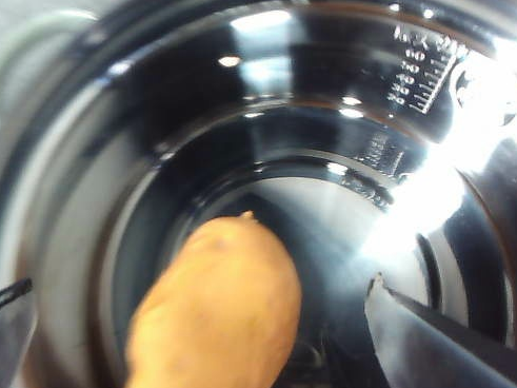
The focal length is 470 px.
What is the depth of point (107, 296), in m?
0.222
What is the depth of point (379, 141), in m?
0.239
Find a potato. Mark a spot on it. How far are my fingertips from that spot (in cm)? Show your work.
Where the fingertips would meet: at (202, 291), depth: about 13.4 cm
Potato: at (212, 328), depth: about 17.0 cm
Forward = object depth - fingertip depth = 17.0 - 13.4 = 3.6 cm
Right of the fingertips: about 0.3 cm
Down from the fingertips: about 2.0 cm
Total distance = sqrt(forward^2 + right^2 + down^2) = sqrt(3.6^2 + 0.3^2 + 2.0^2) = 4.1 cm
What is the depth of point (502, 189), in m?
0.198
